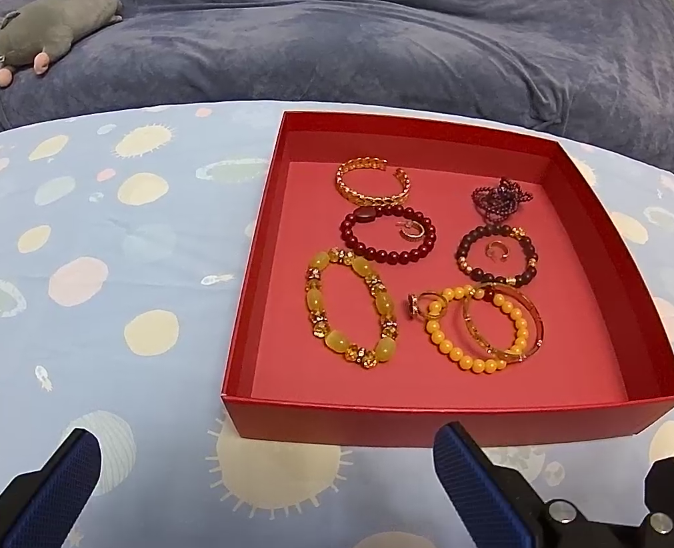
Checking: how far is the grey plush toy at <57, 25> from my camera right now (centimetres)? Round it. That's 72cm.
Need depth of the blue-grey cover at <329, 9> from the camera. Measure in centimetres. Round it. Around 87cm.
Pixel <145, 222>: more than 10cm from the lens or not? Yep
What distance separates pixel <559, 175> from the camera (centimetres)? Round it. 31cm from the camera.
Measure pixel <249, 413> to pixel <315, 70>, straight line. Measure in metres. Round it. Close to 0.76m.
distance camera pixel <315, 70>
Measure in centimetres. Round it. The depth is 76cm.
